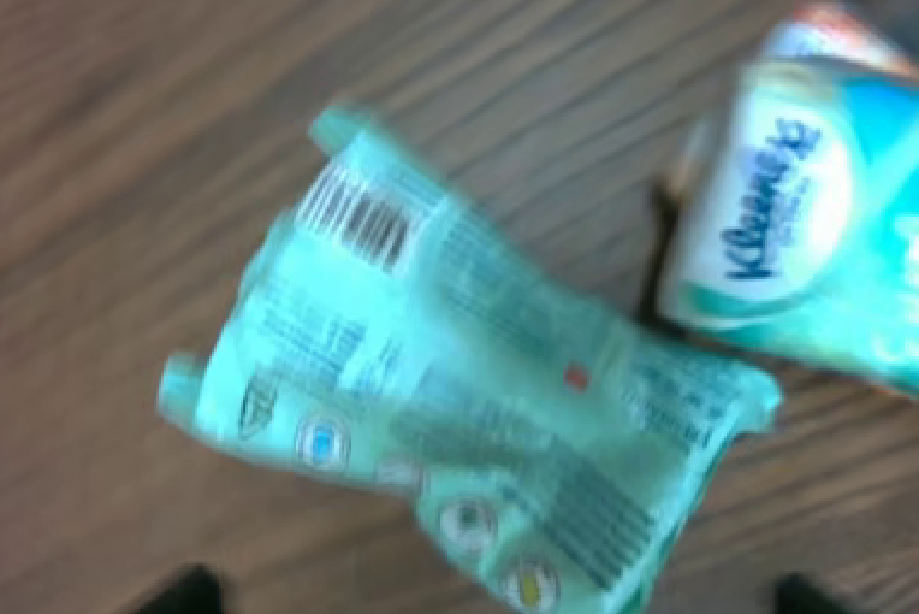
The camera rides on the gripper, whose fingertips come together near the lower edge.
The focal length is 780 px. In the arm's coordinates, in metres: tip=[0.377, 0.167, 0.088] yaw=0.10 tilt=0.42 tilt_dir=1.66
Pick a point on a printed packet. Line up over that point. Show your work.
Printed packet: pixel (419, 376)
Where the gripper would land: (516, 481)
Gap right in the picture ≈ -0.021 m
Gap up in the picture ≈ 0.022 m
Picture right, in the arm's axes = (cos(yaw), sin(yaw)) = (cos(0.10), sin(0.10)) = (0.995, 0.100)
Picture up, in the arm's axes = (-sin(yaw), cos(yaw)) = (-0.100, 0.995)
Move = gap right * picture right + gap up * picture up = -0.021 * (0.995, 0.100) + 0.022 * (-0.100, 0.995) = (-0.023, 0.020) m
Goal = tip + move = (0.377, 0.167) + (-0.023, 0.020) = (0.354, 0.187) m
Length of the move = sqrt((-0.023)^2 + 0.020^2) = 0.030 m
Lined up to begin with (within 0.02 m)? 0.030 >= 0.02, so no
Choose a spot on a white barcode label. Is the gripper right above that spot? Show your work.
White barcode label: pixel (357, 217)
Where the gripper would land: (516, 481)
Gap right in the picture ≈ -0.035 m
Gap up in the picture ≈ 0.058 m
Picture right, in the arm's axes = (cos(yaw), sin(yaw)) = (cos(0.10), sin(0.10)) = (0.995, 0.100)
Picture up, in the arm's axes = (-sin(yaw), cos(yaw)) = (-0.100, 0.995)
Move = gap right * picture right + gap up * picture up = -0.035 * (0.995, 0.100) + 0.058 * (-0.100, 0.995) = (-0.041, 0.054) m
Goal = tip + move = (0.377, 0.167) + (-0.041, 0.054) = (0.336, 0.221) m
Length of the move = sqrt((-0.041)^2 + 0.054^2) = 0.068 m
Lined up (within 0.02 m)? 0.068 >= 0.02, so no
